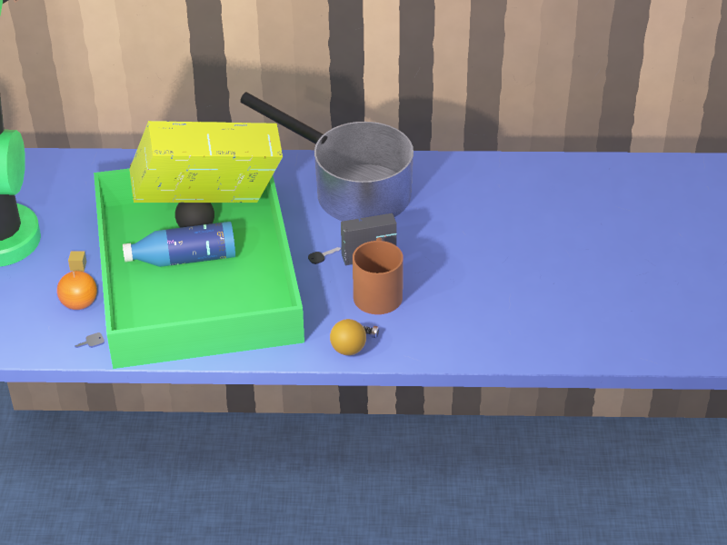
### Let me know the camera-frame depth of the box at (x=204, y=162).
It's 2.4 metres away.

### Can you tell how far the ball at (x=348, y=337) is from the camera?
Around 2.3 metres.

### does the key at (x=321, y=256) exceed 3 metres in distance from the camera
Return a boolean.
false

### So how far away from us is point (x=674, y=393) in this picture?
Its depth is about 3.4 metres.

